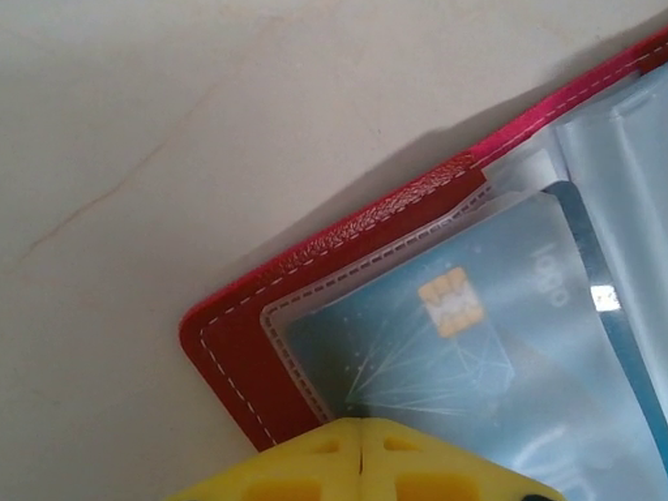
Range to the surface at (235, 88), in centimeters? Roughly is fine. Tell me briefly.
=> From where the picture was taken, the surface at (235, 88) is about 8 centimeters away.
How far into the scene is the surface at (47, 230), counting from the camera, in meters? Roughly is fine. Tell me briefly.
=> The estimated depth of the surface at (47, 230) from the camera is 0.08 meters.
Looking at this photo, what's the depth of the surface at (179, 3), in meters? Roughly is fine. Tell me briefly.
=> The estimated depth of the surface at (179, 3) from the camera is 0.08 meters.
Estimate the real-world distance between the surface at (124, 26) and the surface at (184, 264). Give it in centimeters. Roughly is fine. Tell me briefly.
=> Taking depth into account, the surface at (124, 26) and the surface at (184, 264) are 4 centimeters apart.
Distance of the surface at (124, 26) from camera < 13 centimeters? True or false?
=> true
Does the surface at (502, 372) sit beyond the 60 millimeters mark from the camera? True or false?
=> true
